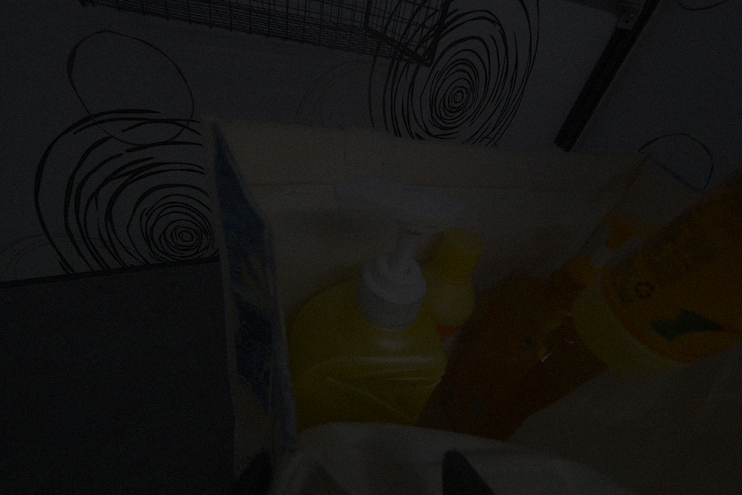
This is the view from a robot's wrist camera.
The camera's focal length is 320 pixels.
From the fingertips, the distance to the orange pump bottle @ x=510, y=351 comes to 23 cm.
